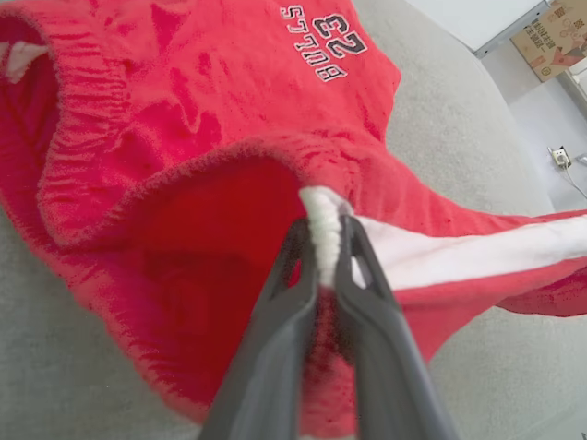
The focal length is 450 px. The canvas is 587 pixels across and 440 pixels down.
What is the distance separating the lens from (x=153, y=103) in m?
0.179

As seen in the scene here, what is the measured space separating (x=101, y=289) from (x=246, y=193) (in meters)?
0.061

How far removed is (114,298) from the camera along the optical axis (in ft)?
0.486

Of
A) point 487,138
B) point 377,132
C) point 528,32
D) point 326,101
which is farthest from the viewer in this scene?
point 528,32

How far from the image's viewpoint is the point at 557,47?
2.293 m

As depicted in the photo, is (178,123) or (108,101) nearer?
(108,101)

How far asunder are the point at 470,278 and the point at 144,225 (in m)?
0.104

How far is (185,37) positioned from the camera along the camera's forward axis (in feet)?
0.684

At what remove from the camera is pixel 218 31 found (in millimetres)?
230

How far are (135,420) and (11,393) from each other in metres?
0.041

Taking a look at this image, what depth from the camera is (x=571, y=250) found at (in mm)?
188

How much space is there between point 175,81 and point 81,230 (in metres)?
0.083

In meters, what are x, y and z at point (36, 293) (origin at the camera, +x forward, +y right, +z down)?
(0.149, -0.084, 0.024)

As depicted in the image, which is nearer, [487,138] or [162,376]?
[162,376]

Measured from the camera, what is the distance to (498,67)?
80.66 inches

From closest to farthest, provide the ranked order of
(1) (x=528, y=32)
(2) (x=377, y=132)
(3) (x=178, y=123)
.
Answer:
(3) (x=178, y=123), (2) (x=377, y=132), (1) (x=528, y=32)

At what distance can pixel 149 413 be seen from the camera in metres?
0.164

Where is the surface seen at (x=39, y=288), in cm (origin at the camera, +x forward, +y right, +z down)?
(15.0, -8.3, 2.2)

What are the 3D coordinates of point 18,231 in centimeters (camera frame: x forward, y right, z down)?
(14.8, -9.0, 0.3)

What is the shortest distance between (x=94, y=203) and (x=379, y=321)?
11.1cm

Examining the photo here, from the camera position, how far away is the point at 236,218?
0.449 feet

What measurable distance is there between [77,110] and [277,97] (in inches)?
4.95

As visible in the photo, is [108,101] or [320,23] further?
[320,23]
